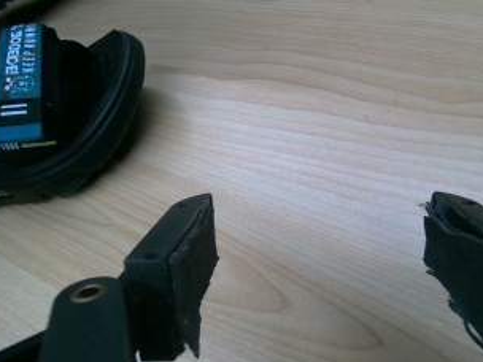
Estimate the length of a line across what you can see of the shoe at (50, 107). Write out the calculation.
Actual size ≈ 8.9 cm
Endpoints: (50, 27), (50, 196)
Apparent size = 196 − 27 = 169 px
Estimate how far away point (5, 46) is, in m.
0.166
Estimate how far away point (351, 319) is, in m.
0.135
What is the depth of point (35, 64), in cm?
16.5
